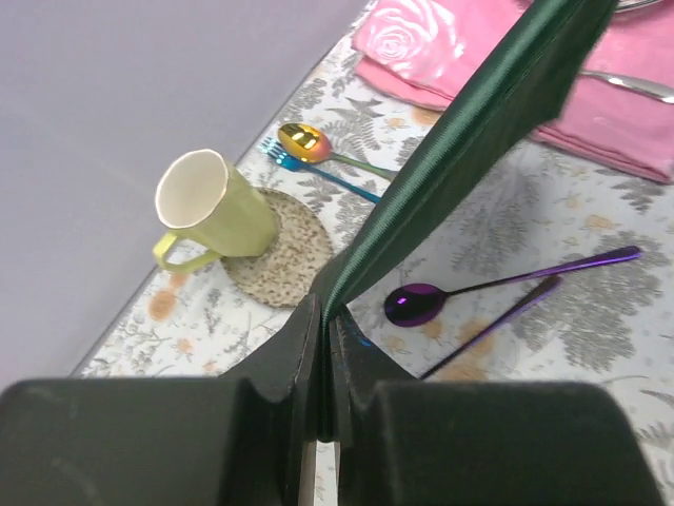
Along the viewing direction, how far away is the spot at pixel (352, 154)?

0.470 m

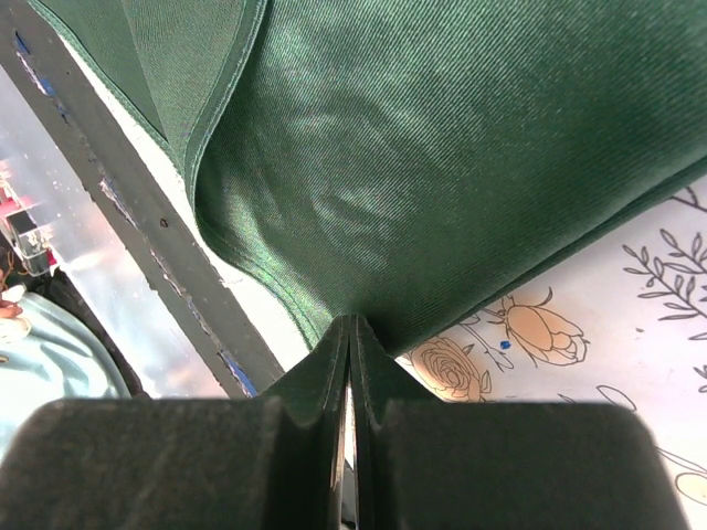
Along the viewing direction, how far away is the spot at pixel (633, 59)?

0.064 m

